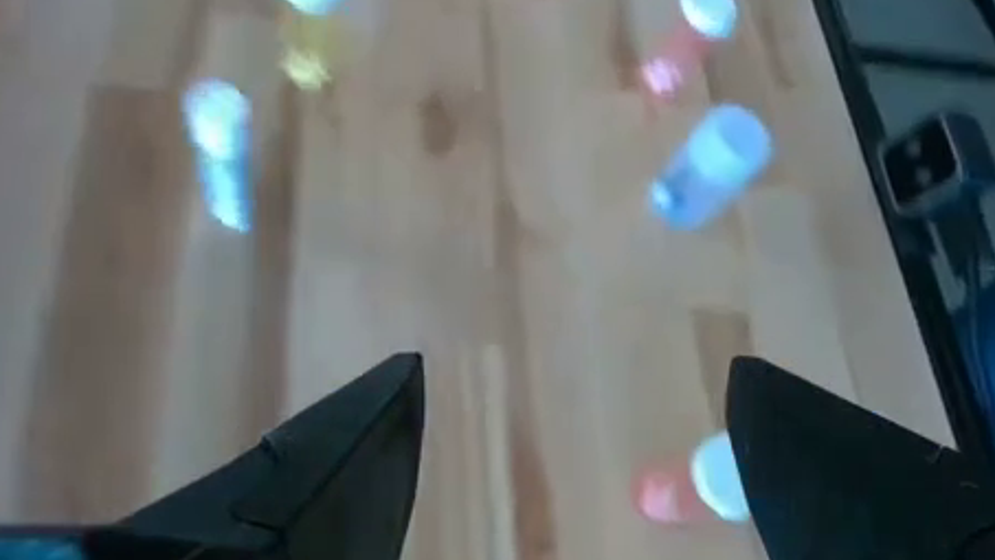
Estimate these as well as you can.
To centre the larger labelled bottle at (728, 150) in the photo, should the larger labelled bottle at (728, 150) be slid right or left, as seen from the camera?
left
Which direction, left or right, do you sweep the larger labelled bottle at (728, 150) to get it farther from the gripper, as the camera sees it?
right
